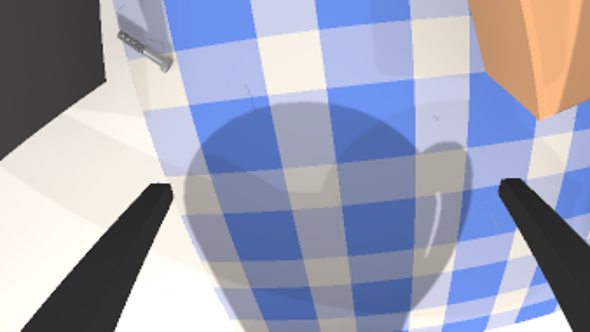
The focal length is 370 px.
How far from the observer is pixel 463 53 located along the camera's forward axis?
0.317ft

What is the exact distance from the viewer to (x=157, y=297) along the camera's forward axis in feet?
0.573

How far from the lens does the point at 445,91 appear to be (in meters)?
0.104

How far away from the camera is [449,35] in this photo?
9.4 centimetres

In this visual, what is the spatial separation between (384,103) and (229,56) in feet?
0.161

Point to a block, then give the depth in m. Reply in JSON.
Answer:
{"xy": [576, 2], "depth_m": 0.053}

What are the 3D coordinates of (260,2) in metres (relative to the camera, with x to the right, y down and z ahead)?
(-0.010, -0.045, 0.095)

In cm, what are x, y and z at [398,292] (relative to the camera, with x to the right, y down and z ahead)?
(4.6, 5.8, 15.5)

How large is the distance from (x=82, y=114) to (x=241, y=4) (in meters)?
0.074

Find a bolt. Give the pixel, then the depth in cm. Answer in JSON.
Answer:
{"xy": [145, 51], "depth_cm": 10.1}

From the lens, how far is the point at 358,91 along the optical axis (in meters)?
0.106

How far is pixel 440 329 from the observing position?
17.2cm

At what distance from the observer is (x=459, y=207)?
12.7cm

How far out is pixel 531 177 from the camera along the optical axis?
4.65 inches
